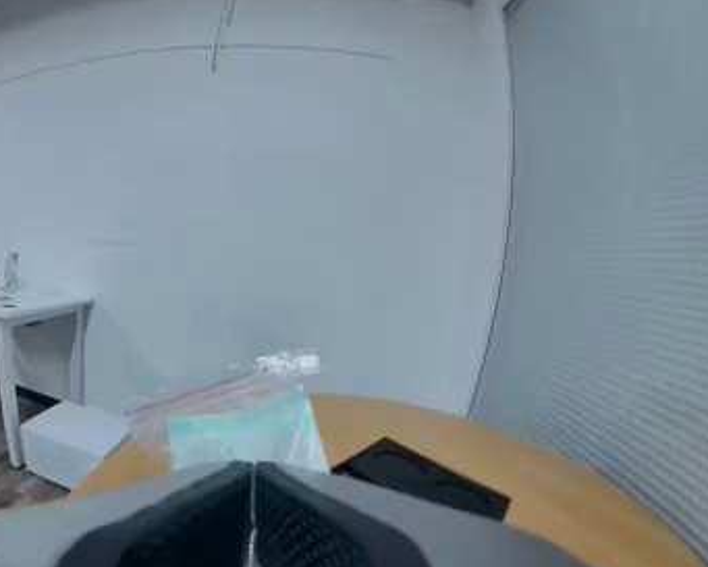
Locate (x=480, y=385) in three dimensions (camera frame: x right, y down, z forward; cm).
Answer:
(54.0, 40.8, 129.9)

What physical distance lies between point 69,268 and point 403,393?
1877 mm

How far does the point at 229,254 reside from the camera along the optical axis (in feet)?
4.493

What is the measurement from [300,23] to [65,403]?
2282mm

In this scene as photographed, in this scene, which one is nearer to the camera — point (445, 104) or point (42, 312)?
point (42, 312)

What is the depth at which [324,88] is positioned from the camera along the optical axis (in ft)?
4.623

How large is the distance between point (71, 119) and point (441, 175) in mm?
1986

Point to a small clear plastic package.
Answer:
[241,426]

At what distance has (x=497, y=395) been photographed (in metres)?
1.181

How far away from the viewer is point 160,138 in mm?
1283

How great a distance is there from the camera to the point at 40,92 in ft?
3.680

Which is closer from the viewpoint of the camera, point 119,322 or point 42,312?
point 42,312

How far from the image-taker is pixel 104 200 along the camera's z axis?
1246 mm

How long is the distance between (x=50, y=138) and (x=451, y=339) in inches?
95.51

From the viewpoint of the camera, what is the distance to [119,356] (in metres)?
1.292

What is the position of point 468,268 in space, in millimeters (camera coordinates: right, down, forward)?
(537, -70, 1519)

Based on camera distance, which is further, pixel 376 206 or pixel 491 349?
pixel 376 206

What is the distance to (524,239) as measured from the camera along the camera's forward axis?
1.193m
